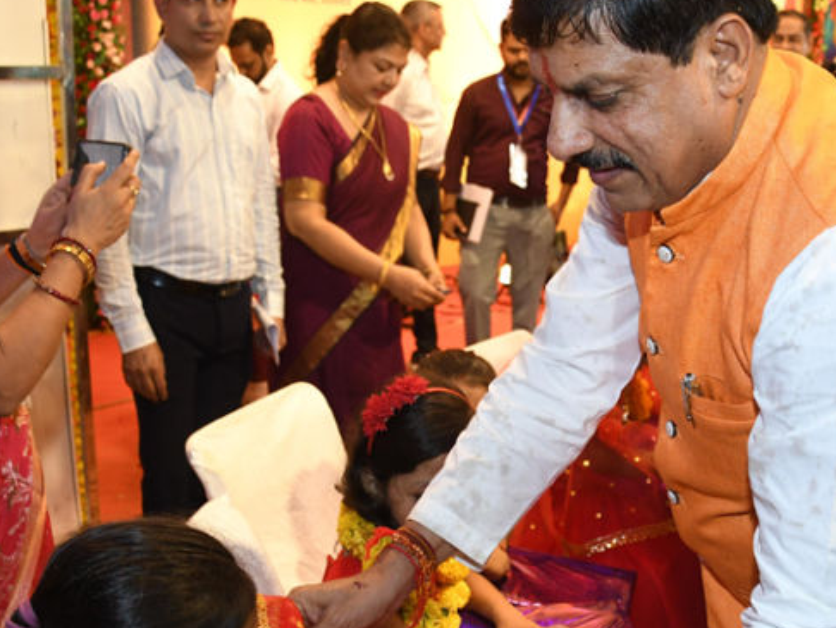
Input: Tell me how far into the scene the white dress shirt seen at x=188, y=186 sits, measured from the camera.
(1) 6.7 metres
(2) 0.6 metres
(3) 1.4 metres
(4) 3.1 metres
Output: (4) 3.1 metres
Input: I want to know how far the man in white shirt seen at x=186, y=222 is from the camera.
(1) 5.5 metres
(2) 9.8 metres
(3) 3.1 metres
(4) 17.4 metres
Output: (3) 3.1 metres
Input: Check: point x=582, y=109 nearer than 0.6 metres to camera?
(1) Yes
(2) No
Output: (2) No
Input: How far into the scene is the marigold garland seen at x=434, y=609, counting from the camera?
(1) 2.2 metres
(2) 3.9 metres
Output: (1) 2.2 metres
